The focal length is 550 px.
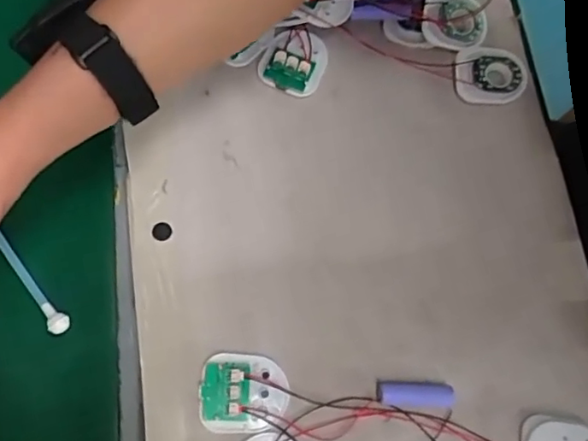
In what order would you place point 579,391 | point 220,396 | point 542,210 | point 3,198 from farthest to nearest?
point 542,210
point 579,391
point 220,396
point 3,198

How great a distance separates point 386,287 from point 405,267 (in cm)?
2.2

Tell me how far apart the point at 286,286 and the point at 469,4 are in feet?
0.92

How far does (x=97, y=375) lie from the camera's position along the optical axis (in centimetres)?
39.2

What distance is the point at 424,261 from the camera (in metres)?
0.41

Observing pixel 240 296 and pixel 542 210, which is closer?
pixel 240 296

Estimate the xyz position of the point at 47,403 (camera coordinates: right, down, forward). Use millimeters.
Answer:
(-166, 124, 372)

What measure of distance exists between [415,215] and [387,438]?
0.17 metres

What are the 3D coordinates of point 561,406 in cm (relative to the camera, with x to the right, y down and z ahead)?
(18.6, 12.9, 38.3)

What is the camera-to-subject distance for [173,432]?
13.74 inches

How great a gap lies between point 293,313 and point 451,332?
0.12 metres

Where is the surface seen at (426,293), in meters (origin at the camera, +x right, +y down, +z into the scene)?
(0.098, 0.054, 0.407)

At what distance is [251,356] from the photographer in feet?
1.21

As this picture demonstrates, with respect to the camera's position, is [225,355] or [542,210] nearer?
[225,355]

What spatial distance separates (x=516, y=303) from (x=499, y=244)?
0.05 metres

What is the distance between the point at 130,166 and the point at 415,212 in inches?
8.72

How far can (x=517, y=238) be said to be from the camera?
16.78 inches

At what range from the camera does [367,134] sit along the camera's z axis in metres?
0.45

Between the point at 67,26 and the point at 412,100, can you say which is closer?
the point at 67,26

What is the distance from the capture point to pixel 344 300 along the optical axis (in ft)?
1.28

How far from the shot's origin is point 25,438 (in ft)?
1.17

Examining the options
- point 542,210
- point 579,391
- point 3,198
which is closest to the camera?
point 3,198

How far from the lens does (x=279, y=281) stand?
1.256ft
